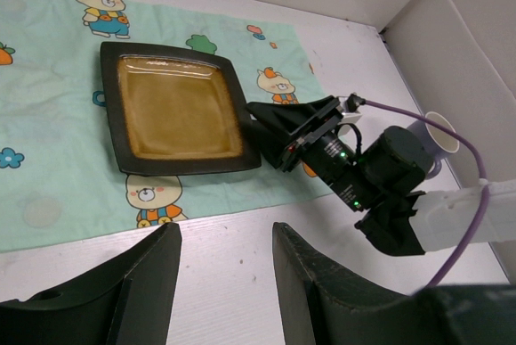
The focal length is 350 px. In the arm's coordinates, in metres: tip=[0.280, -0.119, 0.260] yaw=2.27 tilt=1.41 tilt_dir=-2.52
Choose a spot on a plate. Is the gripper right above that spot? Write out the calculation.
Plate: at (178, 109)
Where the gripper would land: (126, 315)
Offset right in the picture ≈ 0.028 m
Offset up in the picture ≈ 0.266 m
Picture right, in the arm's axes = (cos(yaw), sin(yaw)) = (cos(2.27), sin(2.27)) = (-0.644, 0.765)
Picture up, in the arm's axes = (-sin(yaw), cos(yaw)) = (-0.765, -0.644)
Move = offset right * picture right + offset up * picture up = 0.028 * (-0.644, 0.765) + 0.266 * (-0.765, -0.644) = (-0.222, -0.150) m
Goal = tip + move = (0.280, -0.119) + (-0.222, -0.150) = (0.058, -0.269) m
Distance to move = sqrt((-0.222)^2 + (-0.150)^2) = 0.268 m
Lined up (within 0.02 m)? 0.268 >= 0.02, so no
